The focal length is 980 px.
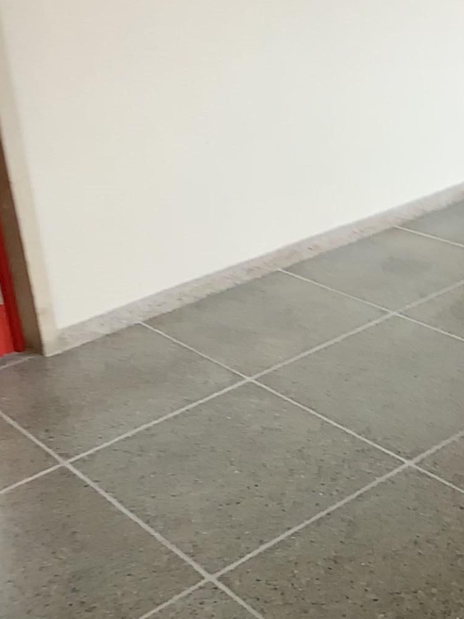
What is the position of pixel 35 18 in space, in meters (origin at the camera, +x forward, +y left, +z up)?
(3.09, 0.61, 0.90)

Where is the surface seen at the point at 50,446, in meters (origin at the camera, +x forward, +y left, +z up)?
(2.85, 0.53, -0.40)

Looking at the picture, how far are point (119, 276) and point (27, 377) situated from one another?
536 mm

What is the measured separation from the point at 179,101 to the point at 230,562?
5.95 feet

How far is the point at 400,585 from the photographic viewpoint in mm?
2187

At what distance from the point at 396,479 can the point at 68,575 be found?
88cm

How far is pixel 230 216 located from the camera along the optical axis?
3819 millimetres

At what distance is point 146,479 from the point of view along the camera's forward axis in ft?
8.72

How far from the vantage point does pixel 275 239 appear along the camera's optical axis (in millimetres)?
3994

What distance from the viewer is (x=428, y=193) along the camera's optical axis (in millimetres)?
4463

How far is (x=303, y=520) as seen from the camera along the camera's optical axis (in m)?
2.43

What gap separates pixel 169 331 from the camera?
138 inches

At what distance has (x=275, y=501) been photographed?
2.51m

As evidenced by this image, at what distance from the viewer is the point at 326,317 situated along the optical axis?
138 inches

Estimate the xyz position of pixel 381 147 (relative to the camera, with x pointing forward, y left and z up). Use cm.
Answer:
(422, -65, 70)
